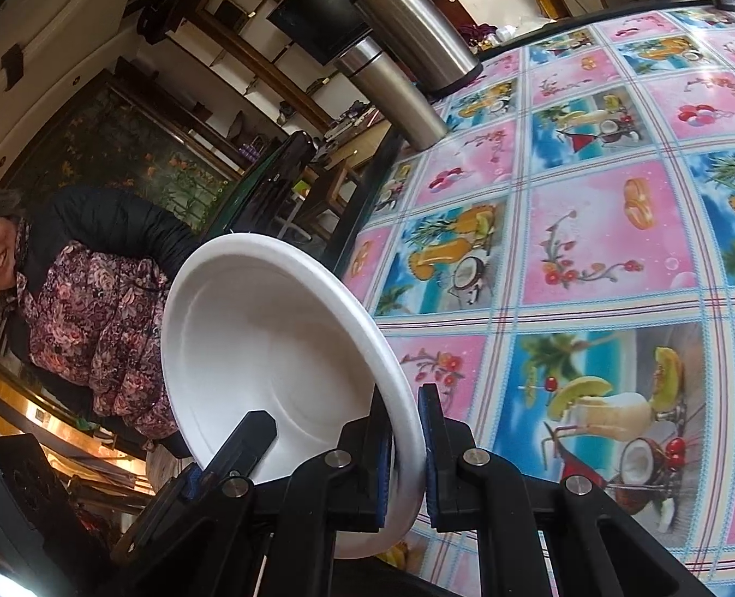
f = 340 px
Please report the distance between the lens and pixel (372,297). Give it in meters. 0.330
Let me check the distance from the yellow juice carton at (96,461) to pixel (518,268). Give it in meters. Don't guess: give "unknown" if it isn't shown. unknown
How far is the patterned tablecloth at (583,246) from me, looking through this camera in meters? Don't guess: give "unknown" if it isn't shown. 0.191
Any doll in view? no
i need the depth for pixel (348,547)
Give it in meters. 0.099
